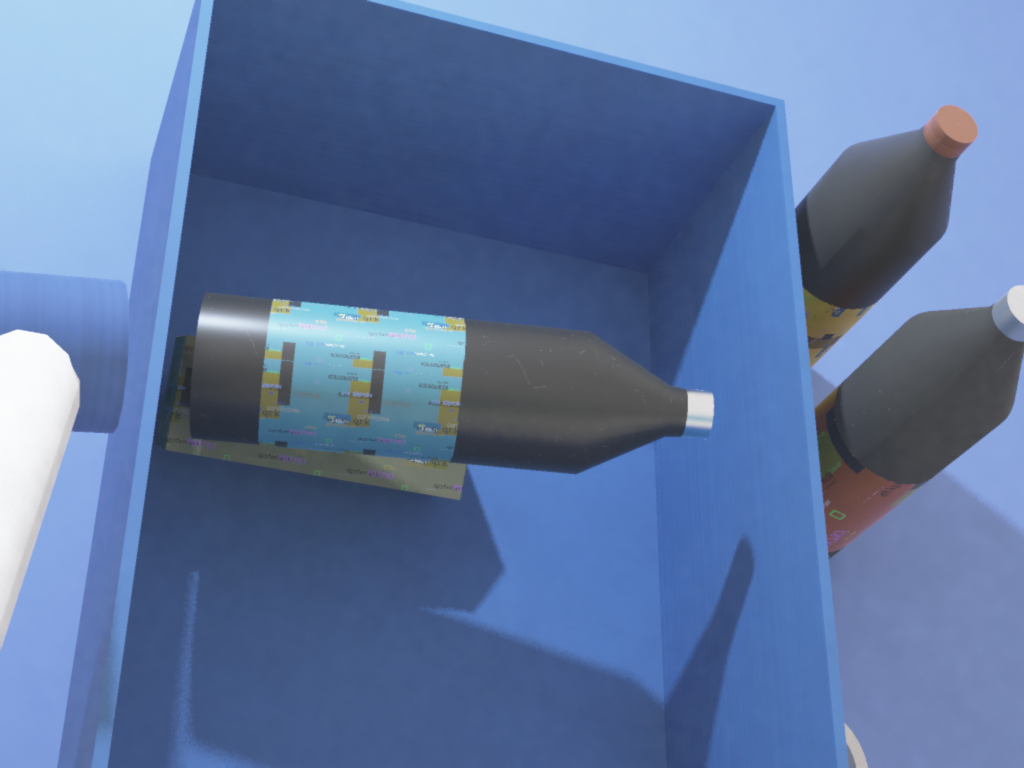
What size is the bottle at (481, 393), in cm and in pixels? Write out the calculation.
Real size ~ 31.1 cm
Opposite edges: (193, 365), (712, 416)
Size in the image = sqrt((712 - 193)**2 + (416 - 365)**2) = 521 px
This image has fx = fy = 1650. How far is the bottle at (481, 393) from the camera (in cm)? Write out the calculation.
Depth = focal length * real size / size in the image = 1650 * 31.1 / 521 = 98.5 cm
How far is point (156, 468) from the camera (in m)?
1.081
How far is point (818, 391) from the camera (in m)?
1.314
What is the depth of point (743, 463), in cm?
107.7
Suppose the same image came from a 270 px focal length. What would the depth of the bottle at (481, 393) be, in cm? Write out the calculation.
Depth = focal length * real size / size in the image = 270 * 31.1 / 521 = 16.1 cm
